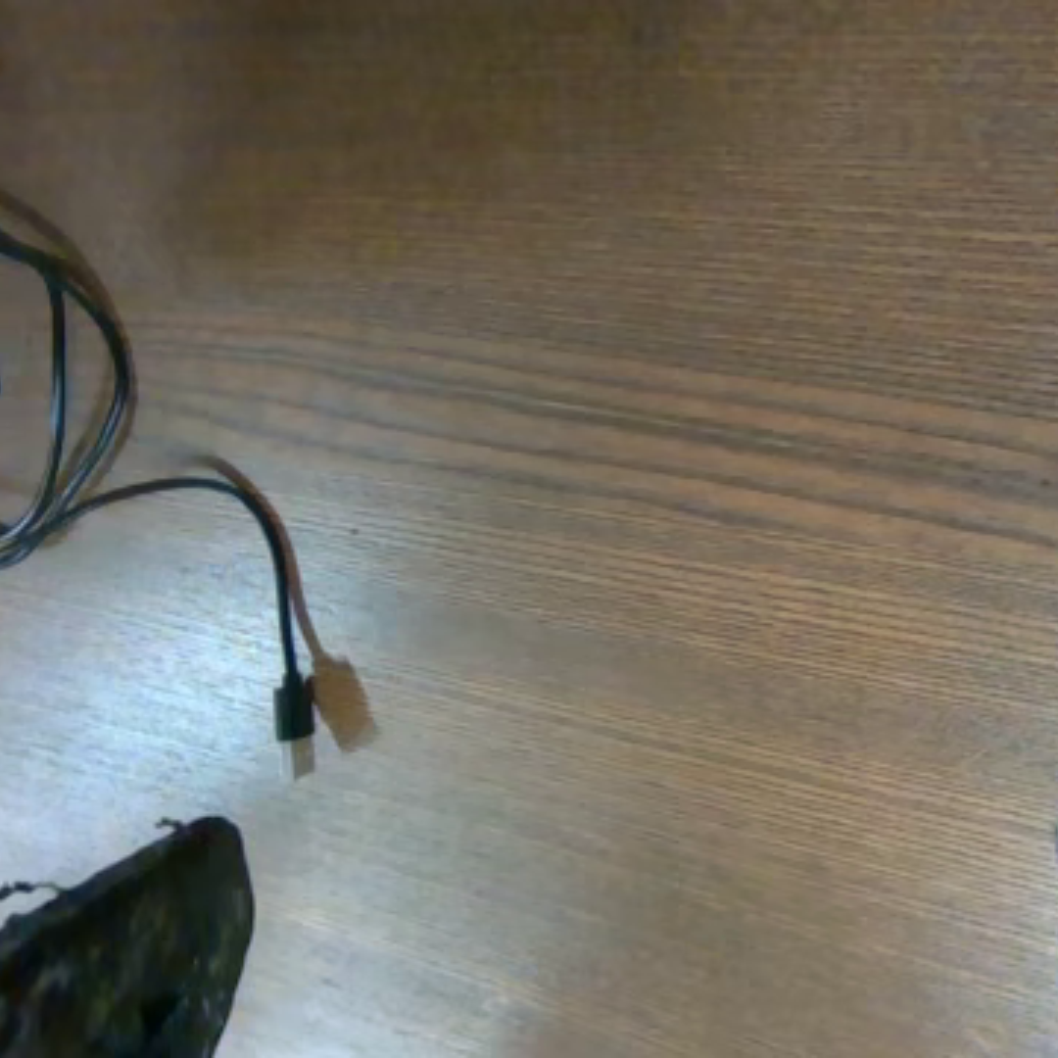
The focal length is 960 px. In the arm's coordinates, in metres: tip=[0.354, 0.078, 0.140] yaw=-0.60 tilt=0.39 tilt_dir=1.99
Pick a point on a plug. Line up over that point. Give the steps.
Plug: pixel (298, 689)
Going straight down, the gripper lands at: (875, 538)
Offset right in the image ≈ -0.181 m
Offset up in the image ≈ -0.065 m
Image right, in the arm's axes = (cos(yaw), sin(yaw)) = (cos(-0.60), sin(-0.60)) = (0.825, -0.565)
Image up, in the arm's axes = (-sin(yaw), cos(yaw)) = (0.565, 0.825)
Move = offset right × image right + offset up × image up = -0.181 × (0.825, -0.565) + (-0.065) × (0.565, 0.825) = (-0.186, 0.049) m
New position = tip + move = (0.354, 0.078) + (-0.186, 0.049) = (0.168, 0.127) m
Length of the move = √((-0.186)² + 0.049²) = 0.192 m
Already lined up (within 0.02 m)? 0.192 ≥ 0.02, so no
